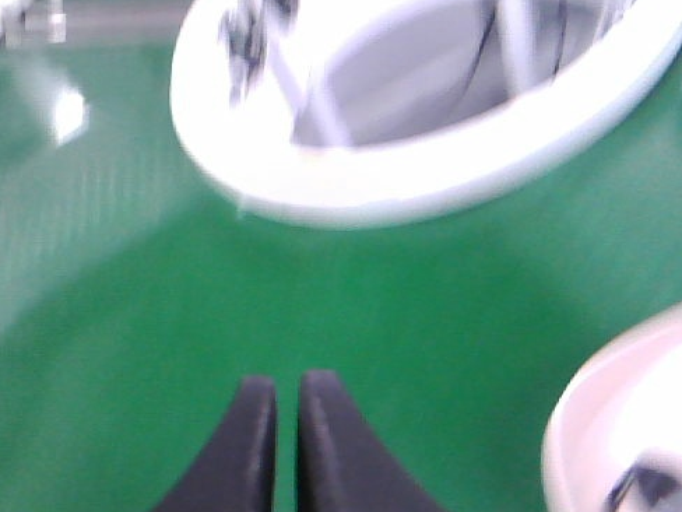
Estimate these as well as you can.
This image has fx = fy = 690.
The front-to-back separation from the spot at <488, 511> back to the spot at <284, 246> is 8.0 in.
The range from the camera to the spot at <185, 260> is 26.5 in.
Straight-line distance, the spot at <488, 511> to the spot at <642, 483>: 3.5 in.
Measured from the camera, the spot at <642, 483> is 16.3 in away.
